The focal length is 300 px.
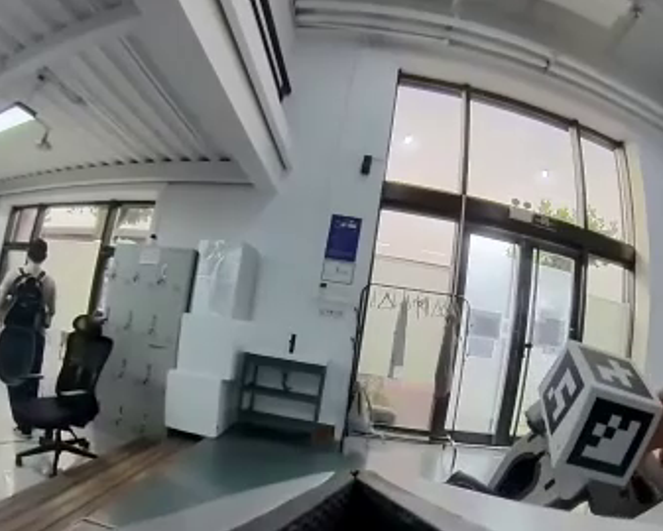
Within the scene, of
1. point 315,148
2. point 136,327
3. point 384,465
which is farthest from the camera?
point 315,148

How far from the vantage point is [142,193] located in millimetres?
3131

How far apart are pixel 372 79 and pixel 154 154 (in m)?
2.464

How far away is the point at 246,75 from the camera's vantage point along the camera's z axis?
1.879 m

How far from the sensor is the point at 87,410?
5.309 feet

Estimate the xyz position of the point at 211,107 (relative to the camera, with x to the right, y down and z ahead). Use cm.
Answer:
(-77.2, -104.8, 184.4)

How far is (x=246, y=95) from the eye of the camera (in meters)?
1.944

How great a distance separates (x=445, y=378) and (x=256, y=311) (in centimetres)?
174.8

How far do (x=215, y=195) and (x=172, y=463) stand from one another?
2.413 metres

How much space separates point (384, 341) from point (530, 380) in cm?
165.2

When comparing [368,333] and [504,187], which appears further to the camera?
[504,187]

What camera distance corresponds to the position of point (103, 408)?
2.149 meters

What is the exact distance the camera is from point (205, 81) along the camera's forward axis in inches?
63.45

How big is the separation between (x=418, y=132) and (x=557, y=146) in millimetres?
1822

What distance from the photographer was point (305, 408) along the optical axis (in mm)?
2365

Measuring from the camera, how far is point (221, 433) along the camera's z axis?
6.785 feet

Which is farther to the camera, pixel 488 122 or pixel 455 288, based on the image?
pixel 488 122

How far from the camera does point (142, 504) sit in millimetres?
1040

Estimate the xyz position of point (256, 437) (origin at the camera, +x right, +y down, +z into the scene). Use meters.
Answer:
(-0.639, 1.387, 2.146)

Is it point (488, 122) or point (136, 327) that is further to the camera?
point (488, 122)

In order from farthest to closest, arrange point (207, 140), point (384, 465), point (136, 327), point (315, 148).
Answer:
point (315, 148) > point (207, 140) > point (136, 327) > point (384, 465)

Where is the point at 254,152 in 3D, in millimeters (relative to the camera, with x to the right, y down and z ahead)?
(-593, -891, 2310)

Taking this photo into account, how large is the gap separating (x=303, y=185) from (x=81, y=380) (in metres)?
2.503
